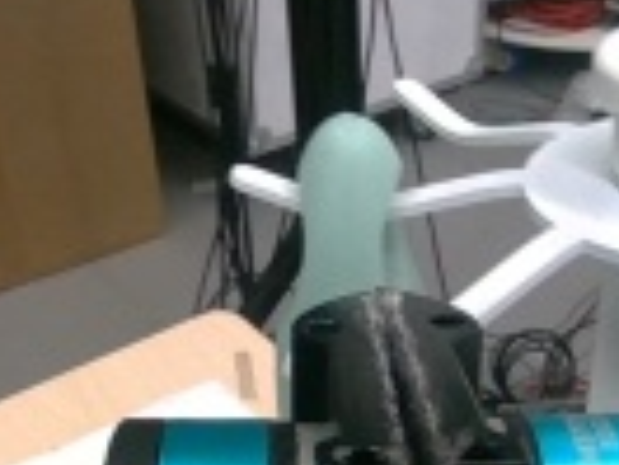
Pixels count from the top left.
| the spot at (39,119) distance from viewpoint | 2.01 meters |
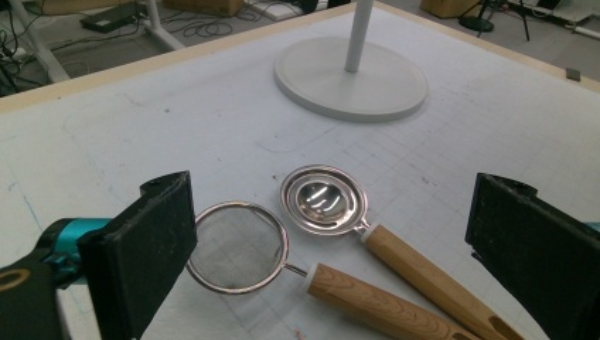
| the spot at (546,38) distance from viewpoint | 2.27 meters |
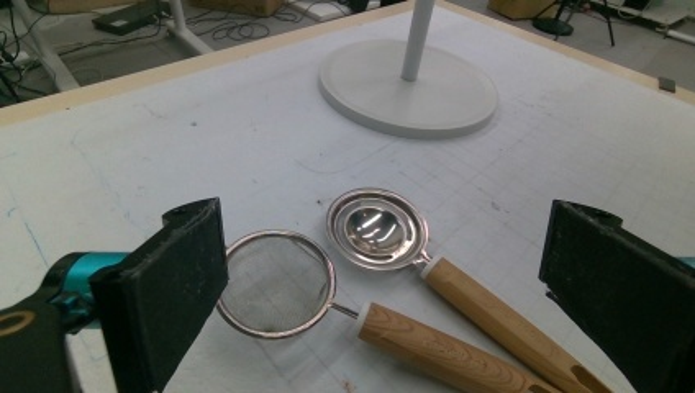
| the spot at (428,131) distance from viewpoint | 0.35 meters |
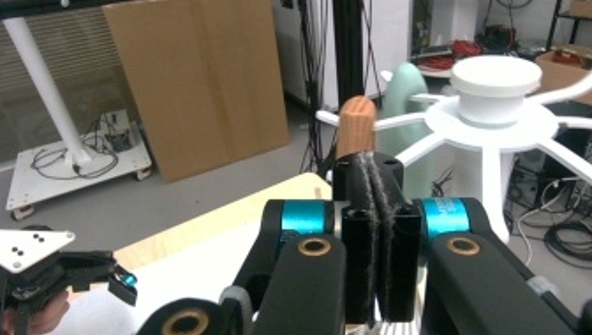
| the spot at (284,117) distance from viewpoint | 2.20 meters |
